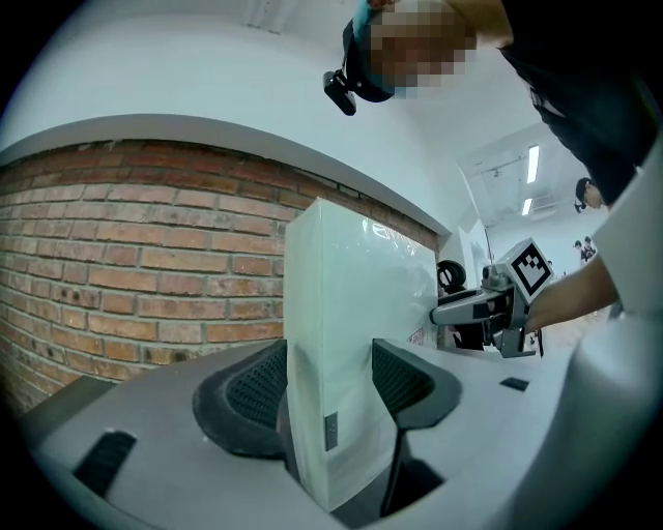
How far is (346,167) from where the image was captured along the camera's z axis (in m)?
0.481

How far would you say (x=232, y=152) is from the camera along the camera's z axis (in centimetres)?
39.2

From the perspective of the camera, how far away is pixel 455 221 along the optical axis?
3.469 feet

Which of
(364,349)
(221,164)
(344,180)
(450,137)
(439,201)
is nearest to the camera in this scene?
(364,349)

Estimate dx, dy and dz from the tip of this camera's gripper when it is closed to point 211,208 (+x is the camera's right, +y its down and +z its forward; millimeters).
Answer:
(-341, -209, 243)

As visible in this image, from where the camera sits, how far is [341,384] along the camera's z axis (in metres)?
0.084

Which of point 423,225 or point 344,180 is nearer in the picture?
point 344,180

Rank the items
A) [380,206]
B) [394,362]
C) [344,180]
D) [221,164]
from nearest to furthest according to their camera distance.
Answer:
[394,362] → [221,164] → [344,180] → [380,206]

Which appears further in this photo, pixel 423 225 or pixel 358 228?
pixel 423 225

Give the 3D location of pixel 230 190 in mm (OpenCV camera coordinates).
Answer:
(-301, -218, 385)

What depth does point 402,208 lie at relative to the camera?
75.4cm

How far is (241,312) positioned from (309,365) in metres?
0.362

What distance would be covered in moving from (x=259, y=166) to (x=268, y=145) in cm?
9.5

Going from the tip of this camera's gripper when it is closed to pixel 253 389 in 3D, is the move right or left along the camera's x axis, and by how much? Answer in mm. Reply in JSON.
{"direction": "left", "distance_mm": 42}

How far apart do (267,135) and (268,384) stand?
514mm

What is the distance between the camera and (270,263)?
0.430 metres

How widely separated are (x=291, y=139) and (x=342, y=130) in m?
0.253

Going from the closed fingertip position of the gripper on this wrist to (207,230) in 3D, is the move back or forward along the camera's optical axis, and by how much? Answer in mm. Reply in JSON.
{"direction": "forward", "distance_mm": 233}

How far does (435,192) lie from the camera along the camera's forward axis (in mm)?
979

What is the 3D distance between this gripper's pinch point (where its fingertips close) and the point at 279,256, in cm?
38.4

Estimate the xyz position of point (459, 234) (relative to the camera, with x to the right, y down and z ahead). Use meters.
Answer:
(1.004, -0.244, 1.036)

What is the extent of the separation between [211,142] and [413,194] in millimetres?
875

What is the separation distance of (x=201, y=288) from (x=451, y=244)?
151.5 centimetres

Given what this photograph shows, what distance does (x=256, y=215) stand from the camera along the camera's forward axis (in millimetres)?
423

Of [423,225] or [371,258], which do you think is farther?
[423,225]

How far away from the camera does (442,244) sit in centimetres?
114.9

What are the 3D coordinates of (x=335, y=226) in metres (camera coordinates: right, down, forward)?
(0.001, -0.025, 0.097)
